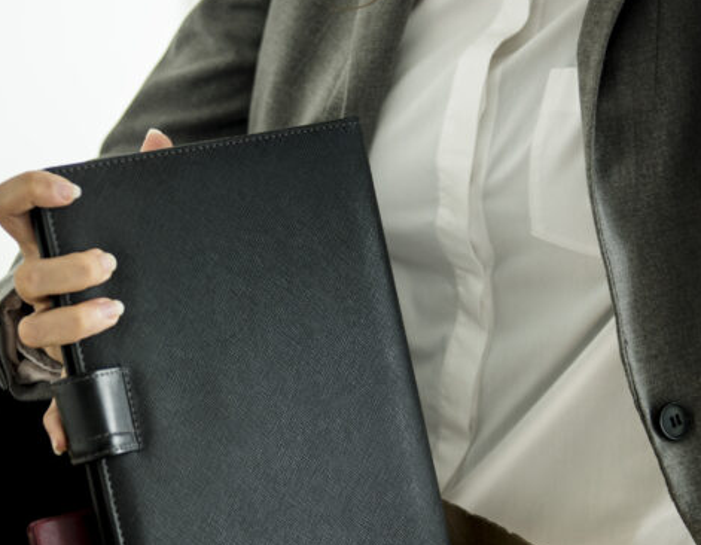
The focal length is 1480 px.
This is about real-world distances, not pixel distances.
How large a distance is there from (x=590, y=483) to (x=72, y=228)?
0.45 metres

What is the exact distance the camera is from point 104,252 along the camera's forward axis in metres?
0.82

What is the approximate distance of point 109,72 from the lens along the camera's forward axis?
2737mm

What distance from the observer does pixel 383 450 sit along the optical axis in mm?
866

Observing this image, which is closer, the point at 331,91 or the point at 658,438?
the point at 658,438

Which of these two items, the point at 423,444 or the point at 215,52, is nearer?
the point at 423,444

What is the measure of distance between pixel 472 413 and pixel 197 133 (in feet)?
1.11

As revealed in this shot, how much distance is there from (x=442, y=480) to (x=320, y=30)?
36 cm

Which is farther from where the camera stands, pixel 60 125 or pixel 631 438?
pixel 60 125

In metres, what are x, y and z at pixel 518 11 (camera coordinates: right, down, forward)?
(0.12, -0.19, 1.06)

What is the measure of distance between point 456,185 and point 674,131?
19cm

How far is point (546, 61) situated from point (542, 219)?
12cm

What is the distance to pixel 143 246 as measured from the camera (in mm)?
835

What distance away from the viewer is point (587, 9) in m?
0.97

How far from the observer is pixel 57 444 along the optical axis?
2.84 feet

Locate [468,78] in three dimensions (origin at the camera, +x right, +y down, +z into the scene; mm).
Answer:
(85, -141, 1072)

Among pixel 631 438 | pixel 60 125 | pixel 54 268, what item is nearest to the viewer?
pixel 54 268

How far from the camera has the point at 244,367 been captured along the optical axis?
837mm

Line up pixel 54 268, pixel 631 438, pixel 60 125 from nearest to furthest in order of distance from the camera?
pixel 54 268, pixel 631 438, pixel 60 125

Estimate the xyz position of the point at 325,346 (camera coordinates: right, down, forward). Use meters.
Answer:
(-0.01, 0.04, 0.86)

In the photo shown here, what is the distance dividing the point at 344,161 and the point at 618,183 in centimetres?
18

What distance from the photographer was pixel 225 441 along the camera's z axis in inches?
32.4

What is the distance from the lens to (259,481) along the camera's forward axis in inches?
32.6
